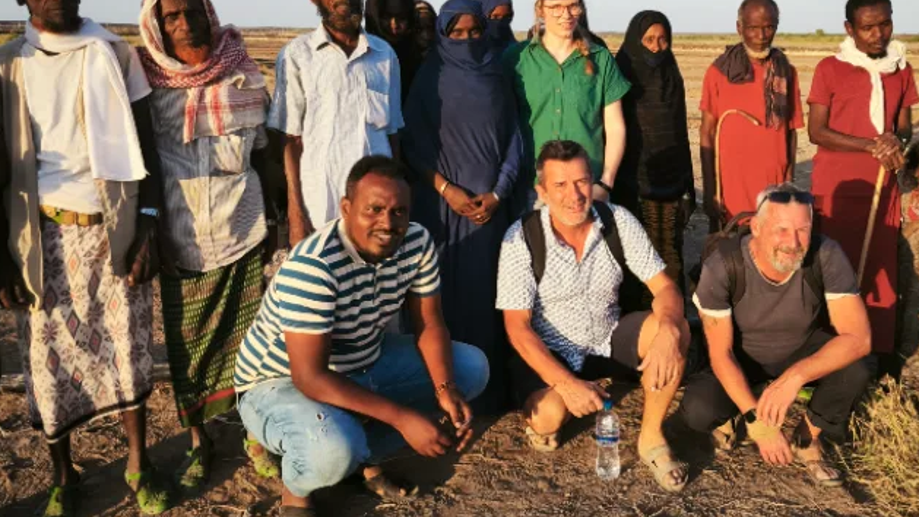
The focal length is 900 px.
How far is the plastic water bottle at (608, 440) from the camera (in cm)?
429.7
